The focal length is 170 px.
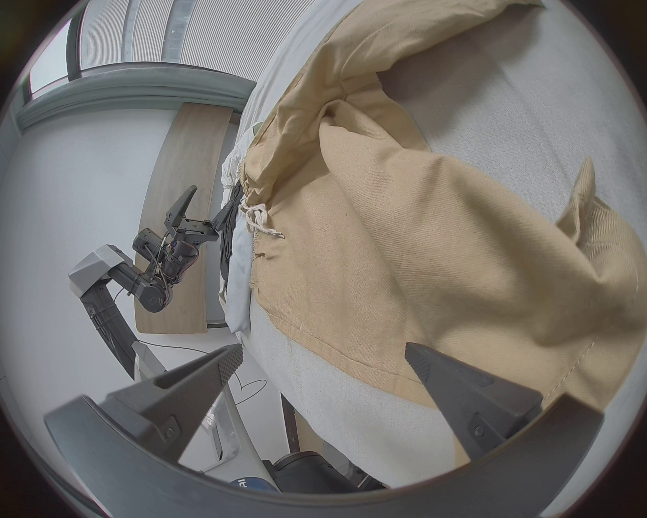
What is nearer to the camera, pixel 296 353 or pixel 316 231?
pixel 316 231

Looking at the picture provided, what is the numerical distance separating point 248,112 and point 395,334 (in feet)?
3.829

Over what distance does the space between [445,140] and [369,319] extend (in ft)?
0.387

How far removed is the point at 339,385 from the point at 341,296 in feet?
0.269

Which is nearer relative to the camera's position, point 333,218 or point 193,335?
point 333,218

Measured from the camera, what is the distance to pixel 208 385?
55 mm

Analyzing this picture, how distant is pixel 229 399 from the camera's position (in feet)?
0.951

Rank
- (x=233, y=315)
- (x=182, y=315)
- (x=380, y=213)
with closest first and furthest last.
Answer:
(x=380, y=213), (x=233, y=315), (x=182, y=315)

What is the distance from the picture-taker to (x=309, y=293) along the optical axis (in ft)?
0.561

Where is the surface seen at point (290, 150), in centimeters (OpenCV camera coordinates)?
(-3.1, -10.6, 15.1)

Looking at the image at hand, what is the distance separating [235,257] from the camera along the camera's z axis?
43.2 cm

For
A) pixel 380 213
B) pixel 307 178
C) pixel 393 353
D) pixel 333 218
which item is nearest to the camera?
pixel 380 213

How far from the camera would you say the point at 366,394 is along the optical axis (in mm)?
108

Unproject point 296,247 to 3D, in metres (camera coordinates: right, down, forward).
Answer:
(-0.031, -0.015, 0.204)

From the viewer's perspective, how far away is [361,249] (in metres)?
0.120

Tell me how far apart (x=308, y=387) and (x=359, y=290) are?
0.146 m

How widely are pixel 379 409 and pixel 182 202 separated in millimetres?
346

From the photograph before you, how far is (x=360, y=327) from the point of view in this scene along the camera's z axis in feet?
0.377

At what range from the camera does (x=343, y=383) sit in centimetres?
12.8

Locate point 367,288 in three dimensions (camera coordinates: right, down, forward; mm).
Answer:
(29, 19, 114)

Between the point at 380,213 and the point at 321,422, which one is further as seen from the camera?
the point at 321,422

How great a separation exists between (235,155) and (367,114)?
53.4 centimetres

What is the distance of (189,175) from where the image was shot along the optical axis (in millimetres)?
794
